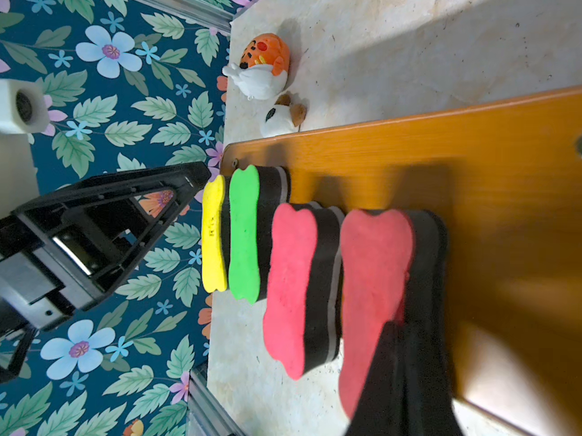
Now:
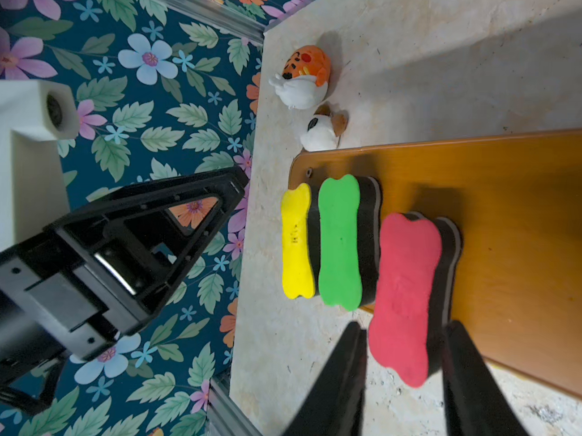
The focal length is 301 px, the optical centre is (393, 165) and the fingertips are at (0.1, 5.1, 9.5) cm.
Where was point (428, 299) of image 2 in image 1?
[306, 291]
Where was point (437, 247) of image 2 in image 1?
[314, 237]
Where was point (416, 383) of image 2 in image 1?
[296, 376]
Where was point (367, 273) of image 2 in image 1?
[266, 266]
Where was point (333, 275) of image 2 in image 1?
[239, 268]
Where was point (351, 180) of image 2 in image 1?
[253, 171]
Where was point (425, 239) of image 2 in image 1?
[305, 228]
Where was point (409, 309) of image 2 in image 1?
[292, 301]
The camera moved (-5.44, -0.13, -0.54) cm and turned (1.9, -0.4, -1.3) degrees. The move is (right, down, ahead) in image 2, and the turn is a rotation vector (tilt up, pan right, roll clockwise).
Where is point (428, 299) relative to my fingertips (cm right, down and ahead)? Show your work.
In image 1: (306, 291)
Lens distortion: small
Corrected for the turn = (306, 291) rotated by (-1.9, 0.4, 1.3) degrees = (304, 301)
Disparity in x = 304 − 428 = -124 px
Pixels from centre = 304 − 393 = -89 px
Depth = (focal length × move right − pixels from centre × move ahead) ÷ disparity = (301 × (-5.44) − (-89) × (-0.54)) ÷ (-124) = (-1637.44 − 48.06) ÷ (-124) = -1685.5 ÷ (-124) = 13.6 cm
Right of the camera ≈ 1.6 cm
Down from the camera ≈ 5.7 cm
Offset = (right, down, depth) − fingertips = (1.6, 5.7, 13.6) − (0.1, 5.1, 9.5) = (1.5, 0.6, 4.1) cm
Is that point where the fingertips would close? no
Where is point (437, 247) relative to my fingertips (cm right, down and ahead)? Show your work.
In image 1: (314, 237)
Lens distortion: small
Corrected for the turn = (314, 237) rotated by (-1.9, 0.4, 1.3) degrees = (314, 246)
Disparity in x = 314 − 437 = -123 px
Pixels from centre = 314 − 393 = -79 px
Depth = (focal length × move right − pixels from centre × move ahead) ÷ disparity = (301 × (-5.44) − (-79) × (-0.54)) ÷ (-123) = (-1637.44 − 42.66) ÷ (-123) = -1680.1 ÷ (-123) = 13.7 cm
Right of the camera ≈ 2.0 cm
Down from the camera ≈ 3.5 cm
Offset = (right, down, depth) − fingertips = (2.0, 3.5, 13.7) − (0.1, 5.1, 9.5) = (1.9, -1.6, 4.2) cm
Is that point where the fingertips would close? no
